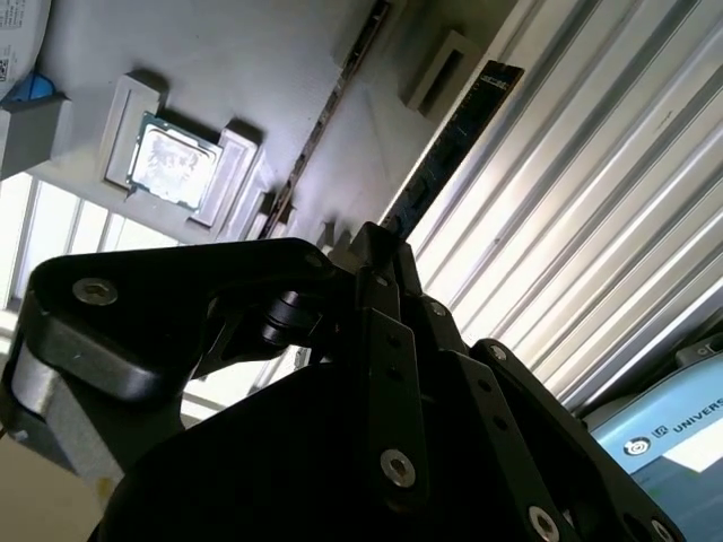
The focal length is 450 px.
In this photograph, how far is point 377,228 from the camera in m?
0.149

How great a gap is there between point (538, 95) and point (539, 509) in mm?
205

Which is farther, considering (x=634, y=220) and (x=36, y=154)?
(x=634, y=220)

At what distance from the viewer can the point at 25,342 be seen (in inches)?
2.73

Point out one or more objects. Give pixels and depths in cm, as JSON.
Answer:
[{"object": "ram", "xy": [454, 146], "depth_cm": 13.7}]

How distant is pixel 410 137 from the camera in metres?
0.221

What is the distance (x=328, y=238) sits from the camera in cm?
24.2

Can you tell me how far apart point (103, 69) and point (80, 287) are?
174 millimetres

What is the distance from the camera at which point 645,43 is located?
0.208 meters

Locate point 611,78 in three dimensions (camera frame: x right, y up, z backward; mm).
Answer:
(122, 93, -215)

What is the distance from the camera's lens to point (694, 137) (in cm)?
23.1

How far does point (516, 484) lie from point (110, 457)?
59 mm

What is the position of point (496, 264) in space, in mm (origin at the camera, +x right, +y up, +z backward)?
(81, 3, -265)

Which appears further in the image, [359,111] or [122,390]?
[359,111]

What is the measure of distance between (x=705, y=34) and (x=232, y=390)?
333 millimetres

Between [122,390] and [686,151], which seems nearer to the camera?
[122,390]

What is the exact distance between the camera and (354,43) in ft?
0.649

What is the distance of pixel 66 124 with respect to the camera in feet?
0.692
